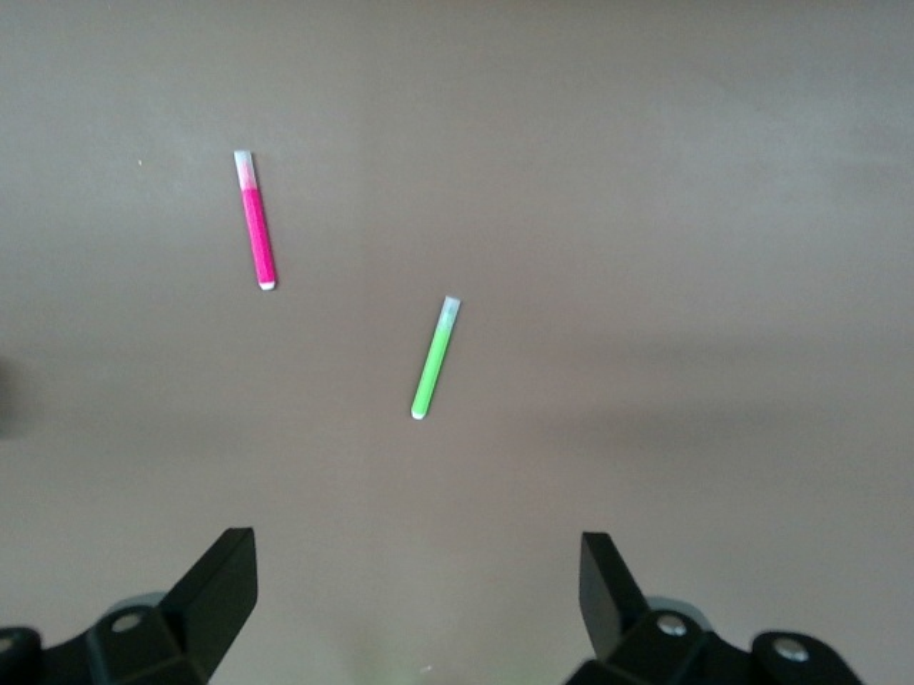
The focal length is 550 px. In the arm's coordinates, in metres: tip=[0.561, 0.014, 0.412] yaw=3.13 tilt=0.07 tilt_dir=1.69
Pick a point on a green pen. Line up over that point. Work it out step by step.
Green pen: at (449, 310)
Spot straight below the gripper: (441, 329)
Gap right in the image ≈ 0.008 m
Gap up in the image ≈ 0.020 m
Image right, in the arm's axes = (cos(yaw), sin(yaw)) = (cos(3.13), sin(3.13)) = (-1.000, 0.012)
Image up, in the arm's axes = (-sin(yaw), cos(yaw)) = (-0.012, -1.000)
Move = gap right × image right + gap up × image up = 0.008 × (-1.000, 0.012) + 0.020 × (-0.012, -1.000) = (-0.008, -0.020) m
Goal = tip + move = (0.561, 0.014) + (-0.008, -0.020) = (0.553, -0.006) m
Distance to move = √((-0.008)² + (-0.020)²) = 0.022 m
Lined up before the move (within 0.02 m)? 0.022 ≥ 0.02, so no
